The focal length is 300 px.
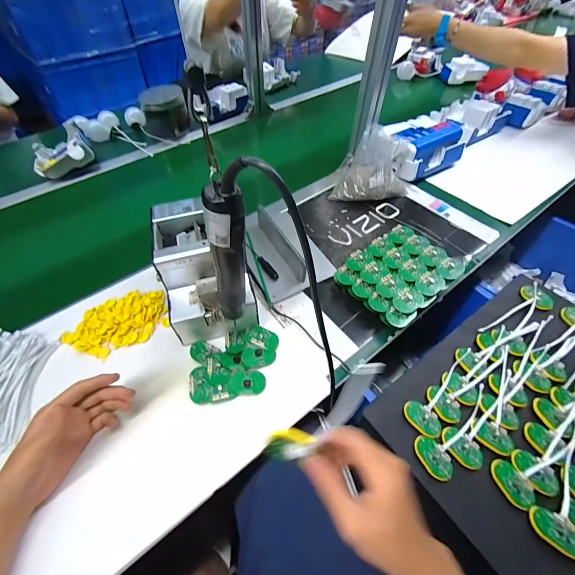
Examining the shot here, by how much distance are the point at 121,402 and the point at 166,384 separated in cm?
6.4

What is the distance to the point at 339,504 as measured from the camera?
294 millimetres

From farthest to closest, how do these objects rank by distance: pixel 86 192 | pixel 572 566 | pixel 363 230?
pixel 86 192
pixel 363 230
pixel 572 566

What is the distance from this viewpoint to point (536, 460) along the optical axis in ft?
1.479

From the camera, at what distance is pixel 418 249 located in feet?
1.773

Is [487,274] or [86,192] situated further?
[487,274]

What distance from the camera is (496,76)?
0.893 m

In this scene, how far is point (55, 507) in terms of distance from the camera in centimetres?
34.2

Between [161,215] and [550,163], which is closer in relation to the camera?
[161,215]

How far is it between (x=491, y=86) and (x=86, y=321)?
4.047 ft

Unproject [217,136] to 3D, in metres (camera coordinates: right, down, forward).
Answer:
(-0.277, -0.588, 1.095)

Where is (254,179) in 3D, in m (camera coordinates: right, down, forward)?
(-0.145, -0.464, 1.219)

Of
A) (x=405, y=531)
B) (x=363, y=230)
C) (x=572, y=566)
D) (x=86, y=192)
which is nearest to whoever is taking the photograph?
(x=405, y=531)

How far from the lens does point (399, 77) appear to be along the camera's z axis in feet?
3.663

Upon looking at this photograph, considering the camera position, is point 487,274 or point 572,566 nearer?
point 572,566

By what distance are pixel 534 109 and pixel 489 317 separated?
0.685 metres

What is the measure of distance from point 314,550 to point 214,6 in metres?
1.307

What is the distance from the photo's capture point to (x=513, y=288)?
0.653m

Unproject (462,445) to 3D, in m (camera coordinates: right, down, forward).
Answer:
(0.249, 0.225, 0.461)

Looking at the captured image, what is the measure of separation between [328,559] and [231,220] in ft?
1.458

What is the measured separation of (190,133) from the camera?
0.889 metres

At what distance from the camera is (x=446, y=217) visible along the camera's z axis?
25.97 inches

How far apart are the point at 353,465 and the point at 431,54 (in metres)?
1.398
